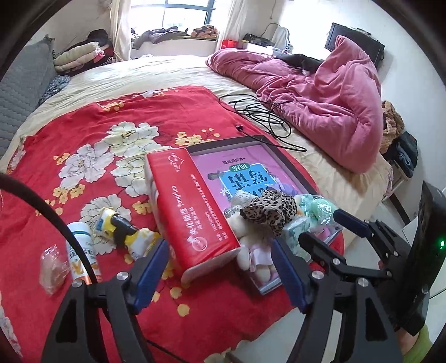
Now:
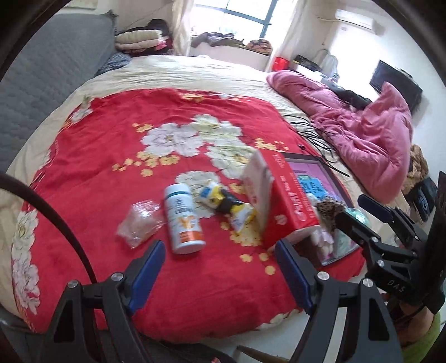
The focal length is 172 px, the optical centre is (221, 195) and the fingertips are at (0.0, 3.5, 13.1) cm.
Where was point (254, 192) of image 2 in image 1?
[153, 211]
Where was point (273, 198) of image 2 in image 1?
[163, 221]
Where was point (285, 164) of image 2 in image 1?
[183, 165]
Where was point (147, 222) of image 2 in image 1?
[54, 270]
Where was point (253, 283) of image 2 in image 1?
[162, 327]
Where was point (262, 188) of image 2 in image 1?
[154, 207]
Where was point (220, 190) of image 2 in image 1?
[111, 220]
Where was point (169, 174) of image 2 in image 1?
[76, 209]
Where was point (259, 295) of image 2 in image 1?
[174, 339]
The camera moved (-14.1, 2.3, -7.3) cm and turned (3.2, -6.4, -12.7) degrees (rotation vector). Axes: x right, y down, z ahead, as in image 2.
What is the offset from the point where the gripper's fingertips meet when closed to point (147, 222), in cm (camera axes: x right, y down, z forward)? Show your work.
Same point in image 1: (54, 270)
Lens distortion: too large to triangulate
Depth by eye ≈ 23.6 cm
Right of the camera ≈ -10.9 cm
Down from the camera ≈ 4.1 cm
Offset = (right, down, depth) − fingertips = (-10.9, 4.1, 23.6) − (0.0, 3.5, 13.1) = (-10.9, 0.6, 10.5) cm
Would the fingertips close on that exact spot? no
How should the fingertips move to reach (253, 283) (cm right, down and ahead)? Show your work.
Same point in image 1: (162, 327)
Lens distortion: too large to triangulate
Depth by eye ≈ 23.8 cm
Right of the camera ≈ 4.9 cm
Down from the camera ≈ 13.6 cm
Offset = (right, down, depth) − fingertips = (4.9, 13.6, 23.8) − (0.0, 3.5, 13.1) = (4.9, 10.1, 10.7) cm
Would the fingertips close on that exact spot? no
